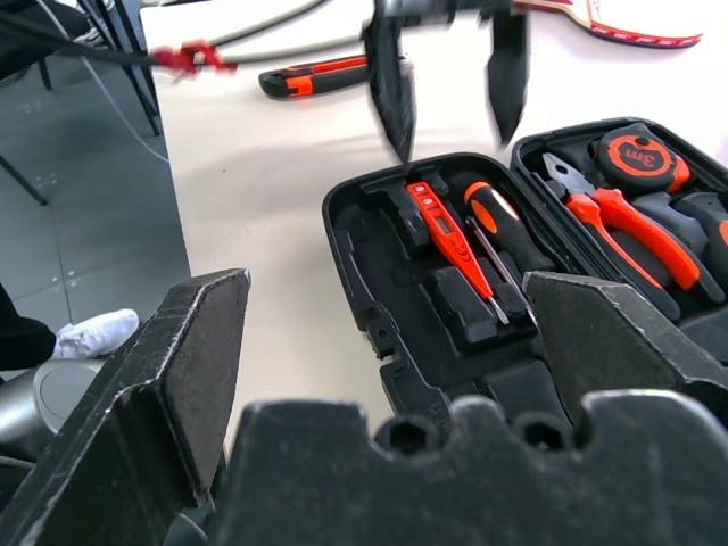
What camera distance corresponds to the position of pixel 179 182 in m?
0.355

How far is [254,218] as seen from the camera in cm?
32.5

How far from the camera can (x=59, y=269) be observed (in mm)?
1236

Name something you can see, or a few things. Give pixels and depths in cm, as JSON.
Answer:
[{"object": "round dark tape measure", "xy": [643, 157], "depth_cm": 31.2}]

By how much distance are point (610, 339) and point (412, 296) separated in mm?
200

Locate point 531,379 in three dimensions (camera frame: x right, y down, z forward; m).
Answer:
(0.086, 0.054, 0.222)

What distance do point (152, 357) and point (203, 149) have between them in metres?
0.352

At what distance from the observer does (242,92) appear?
0.423 meters

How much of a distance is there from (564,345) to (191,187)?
325 millimetres

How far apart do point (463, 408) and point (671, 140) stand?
36.6 centimetres

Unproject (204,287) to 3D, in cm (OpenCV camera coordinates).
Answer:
(-2.7, 0.3, 7.7)

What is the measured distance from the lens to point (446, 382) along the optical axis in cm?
22.9

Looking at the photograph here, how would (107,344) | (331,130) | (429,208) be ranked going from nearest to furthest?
(429,208) < (331,130) < (107,344)

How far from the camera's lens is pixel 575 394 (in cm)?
8.2

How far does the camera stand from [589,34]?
17.49 inches

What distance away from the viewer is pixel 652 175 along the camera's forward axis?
0.995 ft

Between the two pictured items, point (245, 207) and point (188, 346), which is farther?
point (245, 207)

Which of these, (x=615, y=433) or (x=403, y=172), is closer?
(x=615, y=433)
